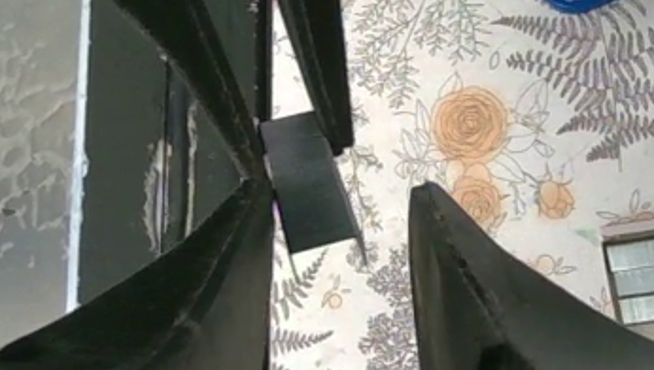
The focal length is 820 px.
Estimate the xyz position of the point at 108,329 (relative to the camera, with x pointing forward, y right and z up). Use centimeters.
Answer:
(8.1, -2.1, -1.4)

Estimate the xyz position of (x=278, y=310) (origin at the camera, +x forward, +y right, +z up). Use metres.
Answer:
(0.454, -0.026, -0.067)

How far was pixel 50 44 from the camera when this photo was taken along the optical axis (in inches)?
20.93

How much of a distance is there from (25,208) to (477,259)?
1.552 feet

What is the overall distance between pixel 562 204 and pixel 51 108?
32.3cm

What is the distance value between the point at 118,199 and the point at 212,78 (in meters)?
0.38

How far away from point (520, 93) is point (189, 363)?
363 mm

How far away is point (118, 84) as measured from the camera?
0.51 m

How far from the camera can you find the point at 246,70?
1.553 feet

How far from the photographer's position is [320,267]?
0.45 metres

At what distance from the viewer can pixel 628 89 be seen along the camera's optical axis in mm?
390

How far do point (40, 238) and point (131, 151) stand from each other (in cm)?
8.3

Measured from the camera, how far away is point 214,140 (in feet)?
1.57

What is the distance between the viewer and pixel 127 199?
49.4 cm

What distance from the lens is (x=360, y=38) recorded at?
1.470 feet

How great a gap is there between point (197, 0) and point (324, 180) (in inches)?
1.58

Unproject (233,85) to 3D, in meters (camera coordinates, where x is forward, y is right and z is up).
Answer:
(0.143, -0.016, 0.018)

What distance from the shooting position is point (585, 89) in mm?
398
